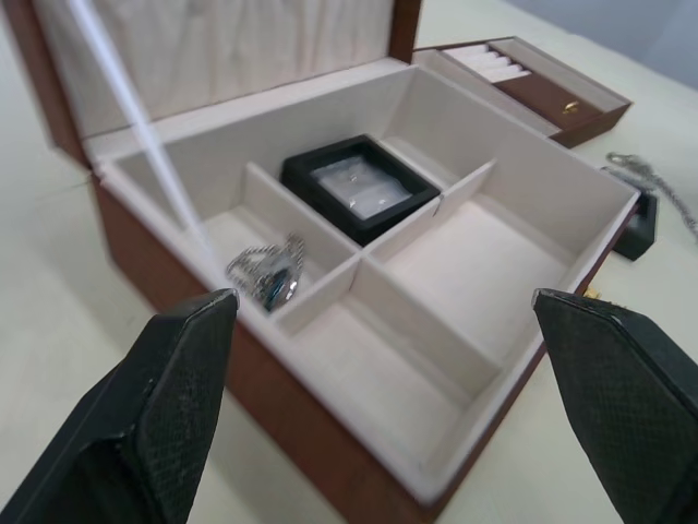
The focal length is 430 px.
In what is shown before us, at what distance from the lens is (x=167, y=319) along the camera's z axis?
7.6 cm

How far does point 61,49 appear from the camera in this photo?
15.5cm

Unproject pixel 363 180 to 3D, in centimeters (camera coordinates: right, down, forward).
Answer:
(0.9, -5.1, 27.4)

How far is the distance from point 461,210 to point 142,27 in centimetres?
20.0

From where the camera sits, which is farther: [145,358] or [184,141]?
[184,141]

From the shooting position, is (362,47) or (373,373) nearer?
(373,373)

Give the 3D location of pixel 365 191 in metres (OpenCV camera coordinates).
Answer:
(0.010, -0.043, 0.267)

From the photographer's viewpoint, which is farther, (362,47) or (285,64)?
(362,47)

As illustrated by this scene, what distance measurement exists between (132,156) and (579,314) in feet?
0.54

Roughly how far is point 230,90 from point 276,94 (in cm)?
2.6

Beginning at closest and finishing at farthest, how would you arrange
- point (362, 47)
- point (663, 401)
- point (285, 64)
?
point (663, 401) < point (285, 64) < point (362, 47)

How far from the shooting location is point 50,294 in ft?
0.58

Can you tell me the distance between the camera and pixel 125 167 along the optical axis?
167 mm

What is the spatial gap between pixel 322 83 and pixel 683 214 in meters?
0.32

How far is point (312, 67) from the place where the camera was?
0.818 feet

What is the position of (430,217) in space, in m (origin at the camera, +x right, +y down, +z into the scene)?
(0.045, -0.024, 0.241)

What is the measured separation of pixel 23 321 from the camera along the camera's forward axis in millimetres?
168

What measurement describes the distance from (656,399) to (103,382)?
0.265ft

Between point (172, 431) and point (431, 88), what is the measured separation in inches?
11.00

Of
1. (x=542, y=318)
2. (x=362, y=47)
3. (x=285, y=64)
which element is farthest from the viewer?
(x=362, y=47)

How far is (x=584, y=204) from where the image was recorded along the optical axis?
0.834 ft

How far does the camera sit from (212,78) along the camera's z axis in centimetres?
20.5

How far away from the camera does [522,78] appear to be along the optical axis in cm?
41.4
